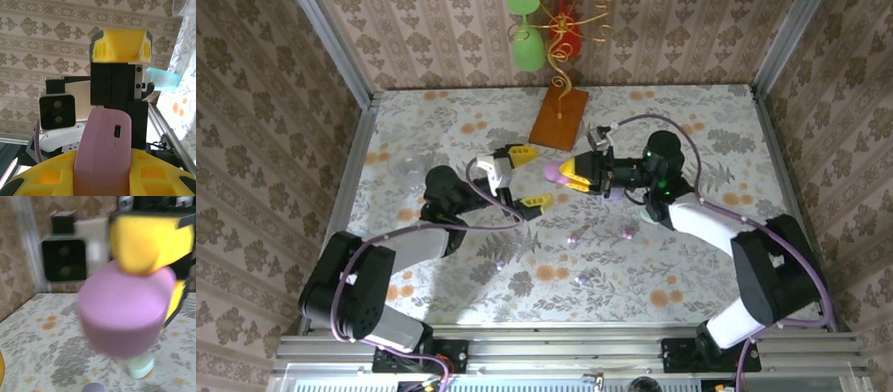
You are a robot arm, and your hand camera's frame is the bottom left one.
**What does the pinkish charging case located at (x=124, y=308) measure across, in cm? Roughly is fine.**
4

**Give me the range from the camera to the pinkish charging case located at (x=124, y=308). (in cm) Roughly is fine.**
9

